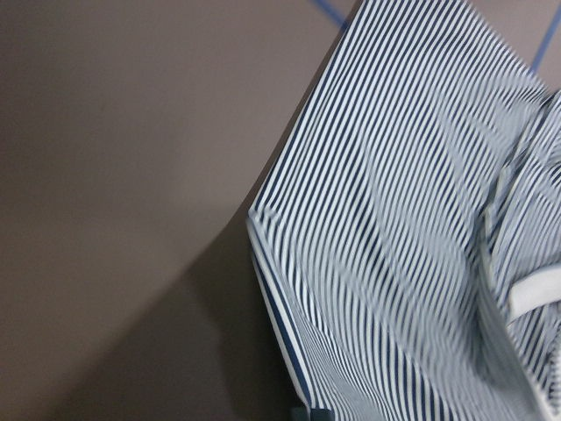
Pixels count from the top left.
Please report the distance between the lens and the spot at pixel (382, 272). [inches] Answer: 13.8
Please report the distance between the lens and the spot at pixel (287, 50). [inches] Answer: 13.3
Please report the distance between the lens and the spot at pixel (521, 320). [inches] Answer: 15.8
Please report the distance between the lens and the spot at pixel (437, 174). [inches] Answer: 15.0
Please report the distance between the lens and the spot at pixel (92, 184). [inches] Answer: 10.9
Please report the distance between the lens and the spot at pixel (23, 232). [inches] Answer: 10.3
